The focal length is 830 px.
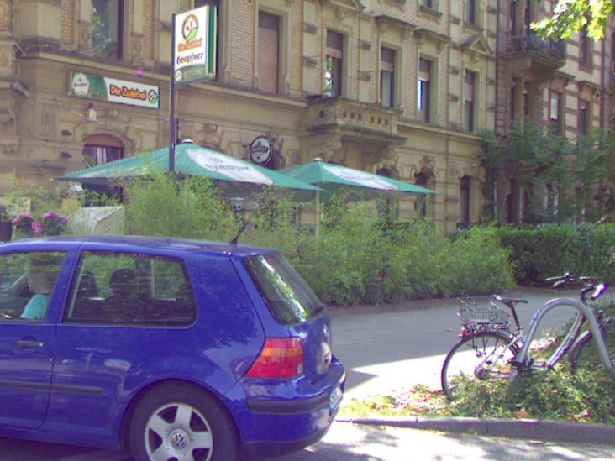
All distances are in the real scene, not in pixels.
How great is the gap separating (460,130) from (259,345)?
27466 millimetres

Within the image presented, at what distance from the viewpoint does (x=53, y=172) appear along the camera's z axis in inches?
678

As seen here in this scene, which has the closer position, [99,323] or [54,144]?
[99,323]

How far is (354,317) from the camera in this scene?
14663 millimetres

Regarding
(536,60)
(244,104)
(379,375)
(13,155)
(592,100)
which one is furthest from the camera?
(592,100)

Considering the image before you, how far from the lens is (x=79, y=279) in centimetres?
498

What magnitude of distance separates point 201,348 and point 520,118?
29.6 metres

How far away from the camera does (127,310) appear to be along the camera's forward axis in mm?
5234

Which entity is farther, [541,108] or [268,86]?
[541,108]

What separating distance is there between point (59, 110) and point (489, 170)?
65.5 feet

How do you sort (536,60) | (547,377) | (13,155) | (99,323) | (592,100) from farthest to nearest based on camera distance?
1. (592,100)
2. (536,60)
3. (13,155)
4. (547,377)
5. (99,323)

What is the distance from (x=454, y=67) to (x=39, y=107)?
709 inches

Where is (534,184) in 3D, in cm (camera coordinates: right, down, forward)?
(881, -177, 3659)

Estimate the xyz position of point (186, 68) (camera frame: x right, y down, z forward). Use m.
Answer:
(-1.93, -2.52, 13.43)

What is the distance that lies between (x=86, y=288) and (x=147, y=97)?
14.8 m

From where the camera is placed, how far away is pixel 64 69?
57.3 feet

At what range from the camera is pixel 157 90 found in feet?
64.1

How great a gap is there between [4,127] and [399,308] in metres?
8.65

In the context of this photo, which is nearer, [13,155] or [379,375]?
[379,375]

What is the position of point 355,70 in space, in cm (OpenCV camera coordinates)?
(137, -467, 2656)

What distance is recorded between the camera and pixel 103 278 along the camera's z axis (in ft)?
17.1

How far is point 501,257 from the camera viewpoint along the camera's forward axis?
67.5ft

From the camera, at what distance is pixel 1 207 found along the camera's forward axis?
1373cm
